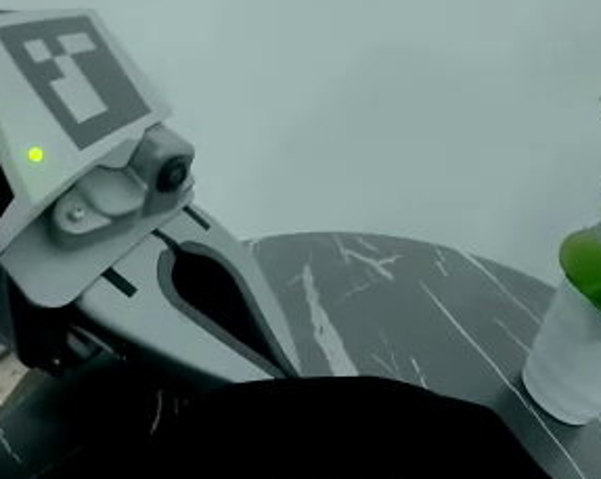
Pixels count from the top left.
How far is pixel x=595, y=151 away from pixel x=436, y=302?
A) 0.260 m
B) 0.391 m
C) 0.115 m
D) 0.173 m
B
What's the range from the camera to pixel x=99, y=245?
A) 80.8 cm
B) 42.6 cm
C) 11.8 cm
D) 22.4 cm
C
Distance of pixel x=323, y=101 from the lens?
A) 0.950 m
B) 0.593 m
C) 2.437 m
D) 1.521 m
B
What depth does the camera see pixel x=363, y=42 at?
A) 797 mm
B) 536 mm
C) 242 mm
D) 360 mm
B
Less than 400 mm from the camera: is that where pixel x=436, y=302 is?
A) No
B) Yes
B
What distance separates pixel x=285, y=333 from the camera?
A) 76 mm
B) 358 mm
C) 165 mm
C
